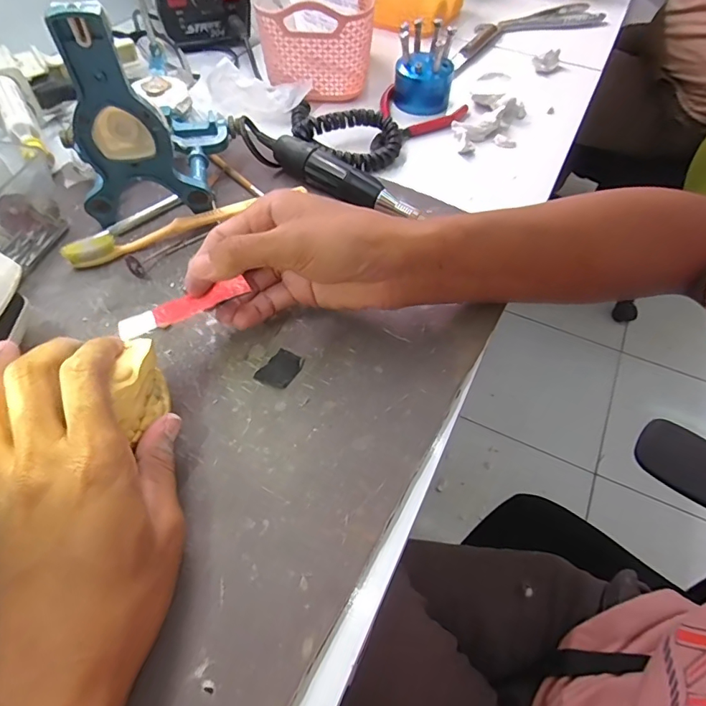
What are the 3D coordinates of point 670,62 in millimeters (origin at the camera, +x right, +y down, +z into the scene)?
(704, -644, 1053)

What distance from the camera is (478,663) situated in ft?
1.423

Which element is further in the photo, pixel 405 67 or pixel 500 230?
pixel 405 67

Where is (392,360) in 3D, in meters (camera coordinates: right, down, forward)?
(0.025, 0.005, 0.305)

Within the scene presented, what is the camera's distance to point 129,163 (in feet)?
1.101

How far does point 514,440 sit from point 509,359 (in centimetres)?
20.5

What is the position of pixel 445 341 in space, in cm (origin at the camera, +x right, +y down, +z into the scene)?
(6.2, -0.7, 31.8)

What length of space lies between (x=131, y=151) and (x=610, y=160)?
3.970 ft

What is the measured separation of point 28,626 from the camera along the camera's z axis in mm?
171

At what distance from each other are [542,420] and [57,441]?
1.162m

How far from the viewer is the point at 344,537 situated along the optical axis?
238mm

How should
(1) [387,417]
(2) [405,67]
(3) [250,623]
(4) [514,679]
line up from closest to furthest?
1. (3) [250,623]
2. (1) [387,417]
3. (4) [514,679]
4. (2) [405,67]

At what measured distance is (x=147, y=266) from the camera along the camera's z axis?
1.148 feet

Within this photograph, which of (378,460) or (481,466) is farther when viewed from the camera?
(481,466)

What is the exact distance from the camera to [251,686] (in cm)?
20.1

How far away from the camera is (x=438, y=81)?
0.492 m

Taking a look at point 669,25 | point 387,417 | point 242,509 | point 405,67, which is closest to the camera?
point 242,509

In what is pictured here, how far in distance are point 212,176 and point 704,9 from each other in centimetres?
117.4

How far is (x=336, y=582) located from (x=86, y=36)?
32.4cm

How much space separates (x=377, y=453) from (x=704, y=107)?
125.5cm

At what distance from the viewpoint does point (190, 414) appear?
0.276m

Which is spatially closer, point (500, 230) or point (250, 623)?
point (250, 623)

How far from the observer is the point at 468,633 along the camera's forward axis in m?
0.443
